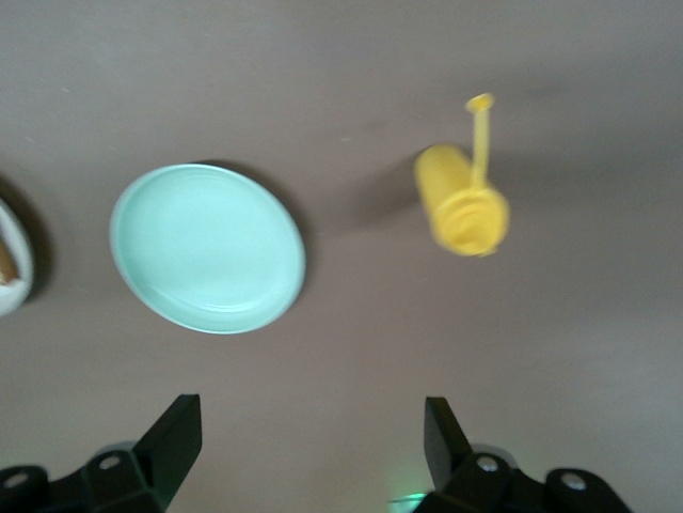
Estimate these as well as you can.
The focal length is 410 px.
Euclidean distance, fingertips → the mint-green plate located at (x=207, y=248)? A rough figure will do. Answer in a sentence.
The gap is 32 cm.

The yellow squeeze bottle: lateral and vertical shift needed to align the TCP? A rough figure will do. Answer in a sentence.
Slide 9 cm to the right and 8 cm up.

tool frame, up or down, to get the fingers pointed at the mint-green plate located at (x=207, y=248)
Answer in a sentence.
In the end effector's frame, the vertical direction toward the mint-green plate located at (x=207, y=248) is up.

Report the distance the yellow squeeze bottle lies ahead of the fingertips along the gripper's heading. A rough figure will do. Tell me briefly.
Approx. 11 cm.

